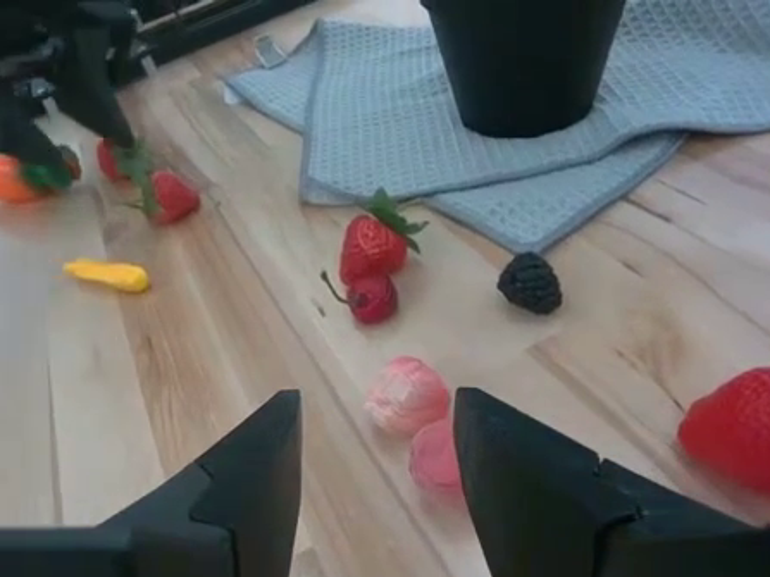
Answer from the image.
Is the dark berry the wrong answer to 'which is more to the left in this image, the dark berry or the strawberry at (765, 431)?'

No.

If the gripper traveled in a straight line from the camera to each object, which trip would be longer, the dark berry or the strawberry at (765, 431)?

The dark berry.

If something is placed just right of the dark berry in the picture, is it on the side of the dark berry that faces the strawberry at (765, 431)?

Yes.

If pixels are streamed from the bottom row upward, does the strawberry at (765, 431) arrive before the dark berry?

Yes.

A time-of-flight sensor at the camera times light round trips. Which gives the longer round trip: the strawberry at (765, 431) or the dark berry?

The dark berry.

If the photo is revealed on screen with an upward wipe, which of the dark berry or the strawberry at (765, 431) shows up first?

The strawberry.

